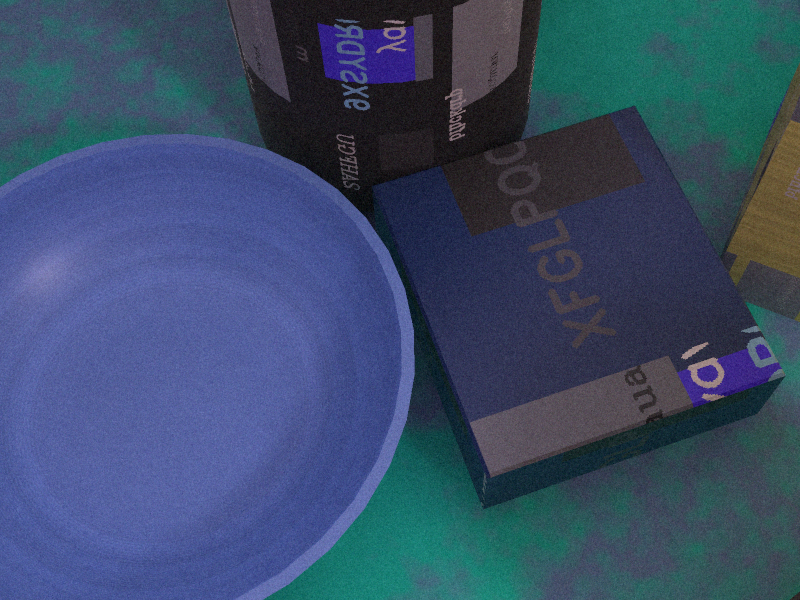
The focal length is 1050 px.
Any idea how far the box at (570, 305) is from the bowl at (189, 371) (mm)? -> approx. 101 mm
How far does the camera sit from pixel (138, 401) (mm)? -> approx. 272 mm
Work out how far the bowl at (189, 371) is from the camera's viewpoint. Report lengths in mm. -> approx. 275 mm
What's the straight distance from pixel (138, 401) over to pixel (250, 88) (mm)? -> approx. 89 mm
What is the direct line distance between pixel (558, 359) and pixel (641, 406) (mm)? -> approx. 22 mm
Camera distance of the box at (570, 305) (mm)? -> approx. 255 mm
Distance from pixel (232, 395) to pixel (658, 390) (mm)? -> approx. 107 mm
what is distance of pixel (658, 390) to the camera
Report lengths in mm. -> approx. 244 mm
